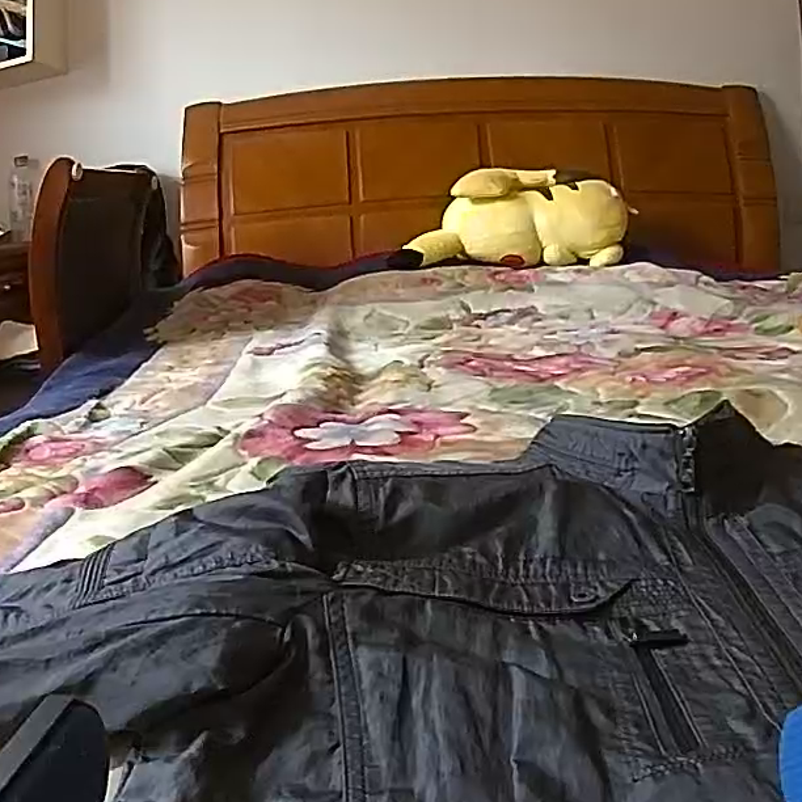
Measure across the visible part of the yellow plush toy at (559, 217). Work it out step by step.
Real span: about 37.7 cm
Edge pixels: (445, 216), (627, 219)
Span in pixels = sqrt((627 - 445)^2 + (219 - 216)^2) = 182 px
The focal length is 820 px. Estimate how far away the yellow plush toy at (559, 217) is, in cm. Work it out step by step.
Distance from the camera = focal length * real span / span in pixels = 820 * 37.7 / 182 = 169.9 cm
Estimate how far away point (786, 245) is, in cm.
194.2
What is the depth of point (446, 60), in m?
1.810
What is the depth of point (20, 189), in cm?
180.8
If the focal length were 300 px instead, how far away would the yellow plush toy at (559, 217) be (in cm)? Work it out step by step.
Distance from the camera = focal length * real span / span in pixels = 300 * 37.7 / 182 = 62.1 cm
